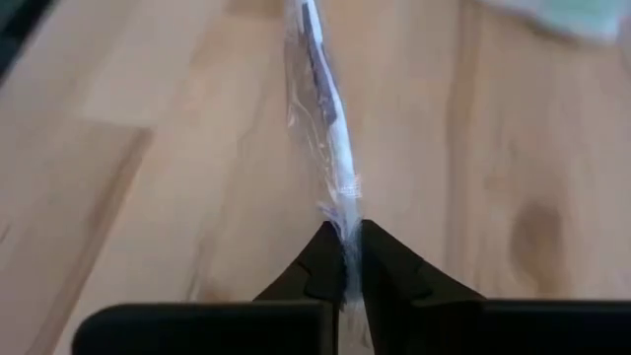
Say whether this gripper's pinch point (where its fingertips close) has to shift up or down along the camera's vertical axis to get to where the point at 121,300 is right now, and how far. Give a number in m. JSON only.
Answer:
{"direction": "down", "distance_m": 0.025}

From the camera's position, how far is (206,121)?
13.3 centimetres

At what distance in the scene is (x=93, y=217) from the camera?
0.401ft

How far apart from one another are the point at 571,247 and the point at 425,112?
68 millimetres

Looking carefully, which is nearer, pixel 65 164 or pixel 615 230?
pixel 615 230

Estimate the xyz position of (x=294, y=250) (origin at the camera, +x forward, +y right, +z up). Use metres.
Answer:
(0.111, -0.009, -0.026)

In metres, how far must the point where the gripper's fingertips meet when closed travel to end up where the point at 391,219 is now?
0.01

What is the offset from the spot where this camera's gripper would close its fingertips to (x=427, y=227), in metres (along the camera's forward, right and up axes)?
(0.001, 0.026, 0.001)

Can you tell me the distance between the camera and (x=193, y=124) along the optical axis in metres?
0.13

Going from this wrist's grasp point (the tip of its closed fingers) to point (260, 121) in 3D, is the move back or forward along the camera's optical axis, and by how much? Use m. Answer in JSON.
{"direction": "forward", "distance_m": 0.021}

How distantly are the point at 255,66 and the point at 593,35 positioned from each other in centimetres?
14.4

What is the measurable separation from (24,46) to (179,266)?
147 millimetres

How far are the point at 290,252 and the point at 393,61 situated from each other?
0.297 ft

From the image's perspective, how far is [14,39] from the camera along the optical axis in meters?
0.16

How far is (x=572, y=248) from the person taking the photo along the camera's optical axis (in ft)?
0.34

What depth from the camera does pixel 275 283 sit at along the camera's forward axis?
0.06 m

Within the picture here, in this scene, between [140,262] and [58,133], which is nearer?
[140,262]

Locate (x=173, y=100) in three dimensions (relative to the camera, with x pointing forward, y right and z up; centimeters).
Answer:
(13.9, -6.5, 3.4)

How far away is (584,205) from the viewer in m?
0.11

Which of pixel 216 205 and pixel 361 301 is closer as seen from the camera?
pixel 361 301

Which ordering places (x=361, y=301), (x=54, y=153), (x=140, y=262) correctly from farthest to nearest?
(x=54, y=153), (x=140, y=262), (x=361, y=301)

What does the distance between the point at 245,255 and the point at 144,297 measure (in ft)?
0.12

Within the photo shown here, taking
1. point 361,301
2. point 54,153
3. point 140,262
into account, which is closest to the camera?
point 361,301

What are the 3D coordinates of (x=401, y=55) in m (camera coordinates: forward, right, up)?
(0.137, 0.035, 0.052)

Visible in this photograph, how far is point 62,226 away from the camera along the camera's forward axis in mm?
122

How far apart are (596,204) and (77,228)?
189 millimetres

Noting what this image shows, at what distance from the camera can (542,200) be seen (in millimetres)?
110
